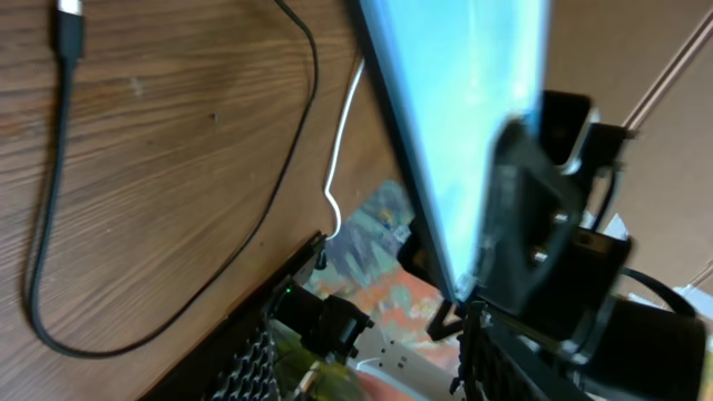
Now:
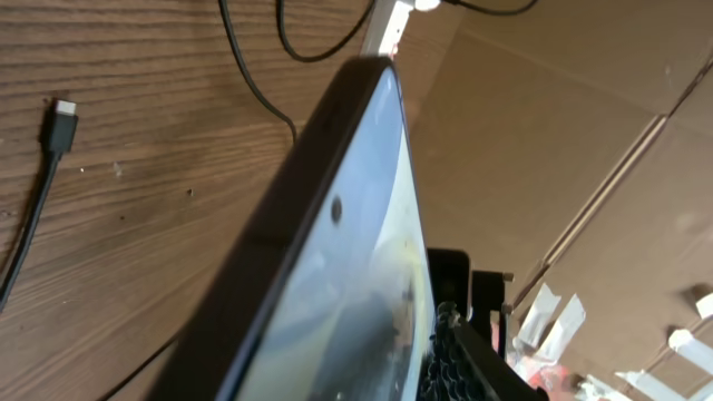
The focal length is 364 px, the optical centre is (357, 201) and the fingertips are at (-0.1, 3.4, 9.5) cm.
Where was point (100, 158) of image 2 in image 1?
[117, 72]
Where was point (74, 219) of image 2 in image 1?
[101, 142]
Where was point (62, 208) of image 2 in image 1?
[87, 128]
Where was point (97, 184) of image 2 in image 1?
[118, 102]
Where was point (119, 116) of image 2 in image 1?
[129, 21]
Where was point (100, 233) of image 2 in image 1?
[131, 157]
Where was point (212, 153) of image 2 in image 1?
[231, 72]
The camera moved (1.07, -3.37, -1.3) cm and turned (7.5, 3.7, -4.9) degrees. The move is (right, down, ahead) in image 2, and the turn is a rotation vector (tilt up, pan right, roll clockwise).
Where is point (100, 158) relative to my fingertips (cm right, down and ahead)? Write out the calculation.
Match in image 1: (117, 72)
Lens distortion: small
Corrected for the turn = (117, 72) rotated by (-7.5, -3.7, 4.9) degrees = (103, 98)
Shift in y = 98 − 158 = -60 px
Pixels from centre = 98 − 201 = -103 px
Depth = (focal length × move down − pixels from centre × move ahead) ÷ shift = (364 × (-3.37) − (-103) × (-1.3)) ÷ (-60) = (-1226.68 − 133.9) ÷ (-60) = -1360.58 ÷ (-60) = 22.7 cm
Right of the camera ≈ -16.3 cm
Down from the camera ≈ -2.7 cm
From the fingertips = (right, down, depth) − fingertips = (-16.3, -2.7, 22.7) − (-0.1, 3.4, 9.5) = (-16.2, -6.1, 13.2) cm
If I closed now, would that point be between the fingertips? no
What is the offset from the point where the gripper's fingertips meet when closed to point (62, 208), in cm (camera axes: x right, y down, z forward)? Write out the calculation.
Match in image 1: (87, 128)
Lens distortion: small
Corrected for the turn = (87, 128) rotated by (-7.5, -3.7, 4.9) degrees = (61, 150)
Shift in y = 150 − 208 = -58 px
Pixels from centre = 150 − 201 = -51 px
Depth = (focal length × move down − pixels from centre × move ahead) ÷ shift = (364 × (-3.37) − (-51) × (-1.3)) ÷ (-58) = (-1226.68 − 66.3) ÷ (-58) = -1292.98 ÷ (-58) = 22.3 cm
Right of the camera ≈ -18.3 cm
Down from the camera ≈ 0.5 cm
From the fingertips = (right, down, depth) − fingertips = (-18.3, 0.5, 22.3) − (-0.1, 3.4, 9.5) = (-18.2, -2.9, 12.8) cm
If I closed now, would that point be between the fingertips? no
